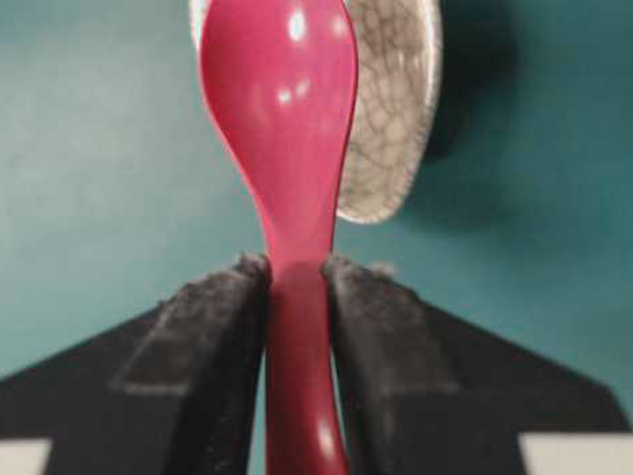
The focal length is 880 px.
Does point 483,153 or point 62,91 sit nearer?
point 483,153

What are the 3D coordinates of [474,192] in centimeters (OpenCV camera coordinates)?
(4.2, -1.2, 23.5)

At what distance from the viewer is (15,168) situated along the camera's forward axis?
0.920 ft

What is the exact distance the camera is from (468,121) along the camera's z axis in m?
0.235

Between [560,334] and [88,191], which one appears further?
[88,191]

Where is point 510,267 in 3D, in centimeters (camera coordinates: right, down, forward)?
(5.1, 0.8, 23.2)

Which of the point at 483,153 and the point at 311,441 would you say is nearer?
the point at 311,441

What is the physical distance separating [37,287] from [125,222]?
3.8 centimetres

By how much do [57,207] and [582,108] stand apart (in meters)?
0.159

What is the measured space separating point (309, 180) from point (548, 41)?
0.092m

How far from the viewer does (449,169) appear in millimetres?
237

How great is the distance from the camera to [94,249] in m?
0.271

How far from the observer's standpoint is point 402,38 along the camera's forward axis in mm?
226

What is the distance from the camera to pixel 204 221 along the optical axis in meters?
0.259

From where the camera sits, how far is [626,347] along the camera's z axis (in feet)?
0.730

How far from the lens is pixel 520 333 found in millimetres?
231

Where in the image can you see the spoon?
[283, 115]
